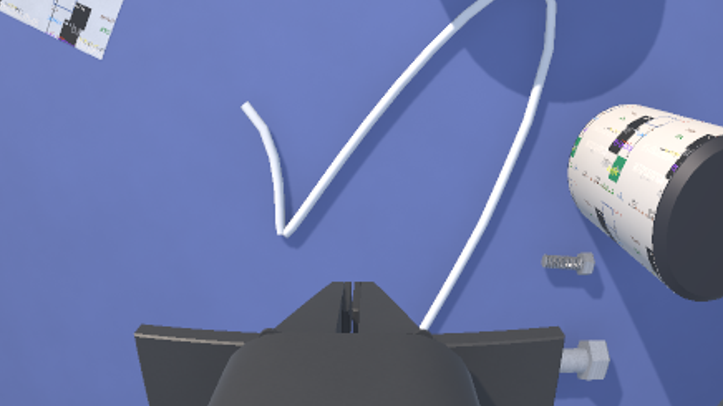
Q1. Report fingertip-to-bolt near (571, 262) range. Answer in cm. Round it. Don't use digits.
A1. Eighteen centimetres

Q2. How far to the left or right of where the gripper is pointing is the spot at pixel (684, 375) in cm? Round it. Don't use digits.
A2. Right by twenty-three centimetres

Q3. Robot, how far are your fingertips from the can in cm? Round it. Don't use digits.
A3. Thirteen centimetres

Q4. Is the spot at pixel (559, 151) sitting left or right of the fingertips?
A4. Right

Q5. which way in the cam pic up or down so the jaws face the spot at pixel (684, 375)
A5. Down

